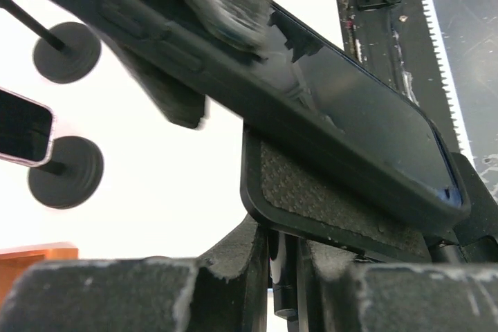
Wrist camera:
From the jaws, how far left or right is the phone stand at (63, 181)? Report lengths in m. Just the number. Use signs: + is right. -0.325
Forward distance along the tool axis, fingertips to the phone stand at (63, 181)? Report lengths in m. Just the number. 0.181
